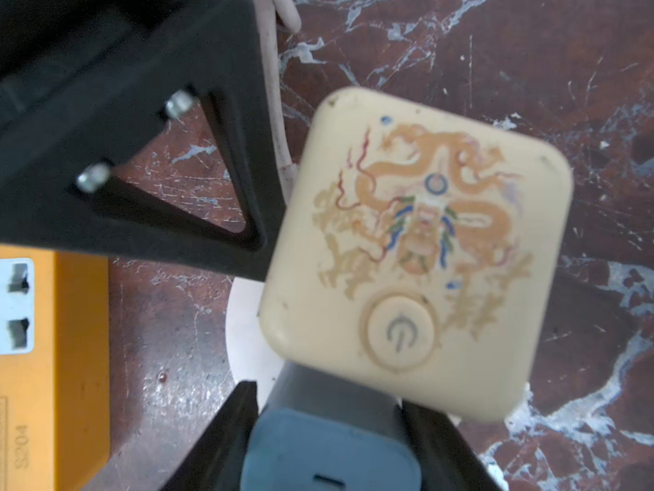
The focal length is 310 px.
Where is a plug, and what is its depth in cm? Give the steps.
Location: (326, 455)
Opposite edges: (254, 426), (404, 426)
Apparent size = 404 - 254 = 150 px
Real size ~ 3.6 cm
Distance = focal length * real size / apparent size = 310 * 3.6 / 150 = 7.4 cm
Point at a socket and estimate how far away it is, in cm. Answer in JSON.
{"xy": [73, 354], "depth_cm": 12.7}
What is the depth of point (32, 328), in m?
0.119
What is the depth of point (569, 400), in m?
0.150
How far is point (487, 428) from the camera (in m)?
0.149
